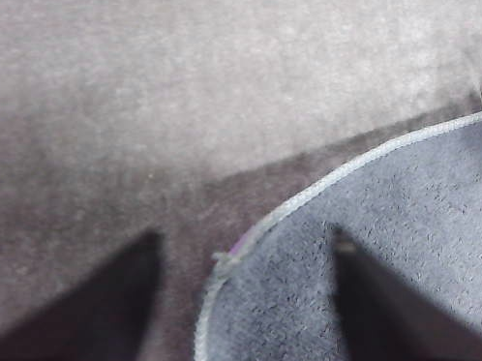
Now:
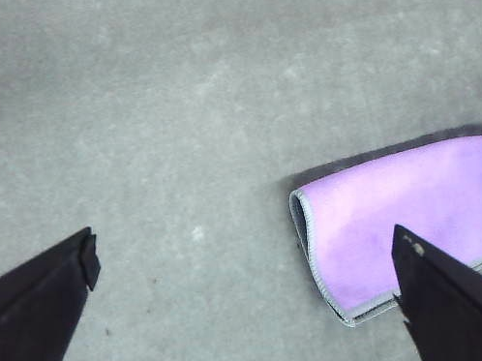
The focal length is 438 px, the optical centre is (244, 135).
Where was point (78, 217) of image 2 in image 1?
out of view
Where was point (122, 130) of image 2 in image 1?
out of view
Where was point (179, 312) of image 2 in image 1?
out of view
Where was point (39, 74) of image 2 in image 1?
out of view
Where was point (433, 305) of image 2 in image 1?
on the gripper
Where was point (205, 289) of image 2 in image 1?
out of view
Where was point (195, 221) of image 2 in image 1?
out of view
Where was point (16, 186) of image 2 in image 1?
out of view
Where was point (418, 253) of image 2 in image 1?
on the gripper
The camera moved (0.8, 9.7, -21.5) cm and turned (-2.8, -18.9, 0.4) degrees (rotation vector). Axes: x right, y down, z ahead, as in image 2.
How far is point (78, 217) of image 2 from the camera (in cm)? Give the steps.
Match in image 1: out of view, so can't triangulate
Depth by eye ~ 30.0 cm
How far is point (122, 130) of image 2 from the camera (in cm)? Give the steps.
Match in image 1: out of view, so can't triangulate
Depth by eye ~ 31.5 cm
